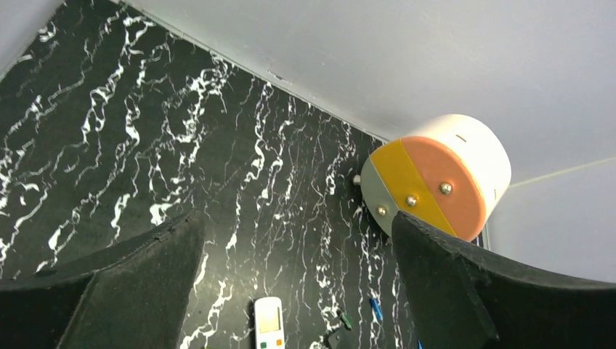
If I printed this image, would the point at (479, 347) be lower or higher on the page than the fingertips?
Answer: lower
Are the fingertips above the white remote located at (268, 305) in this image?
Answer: yes
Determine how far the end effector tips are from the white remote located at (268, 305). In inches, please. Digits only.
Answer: 16.0
